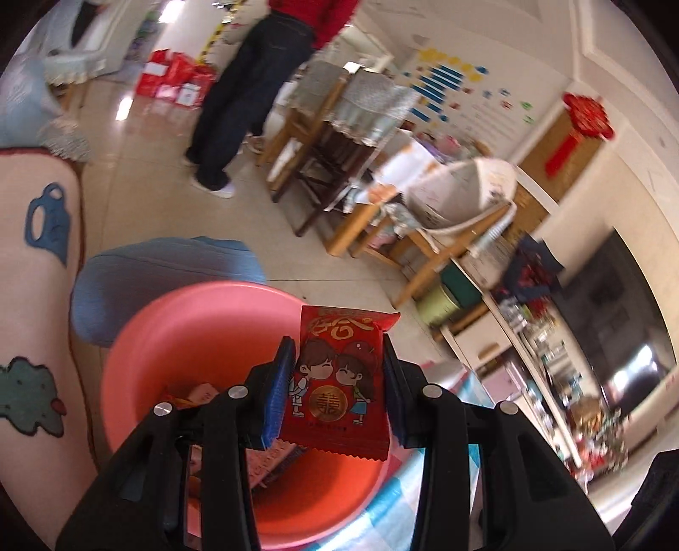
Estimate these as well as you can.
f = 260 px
Q1. Say the depth of the surface at (411,346). Give it in centimeters. No need to be exact.
A1. About 135 cm.

Q2. which one is more distant the surface at (364,382) or the surface at (351,296)
A2. The surface at (351,296).

Q3. Distance from camera to the surface at (177,171): does it exceed 160 cm?
A3. No.

Q4. How far back from the lens is the surface at (424,160)? Give it in centimeters. No need to be exact.
A4. About 114 cm.

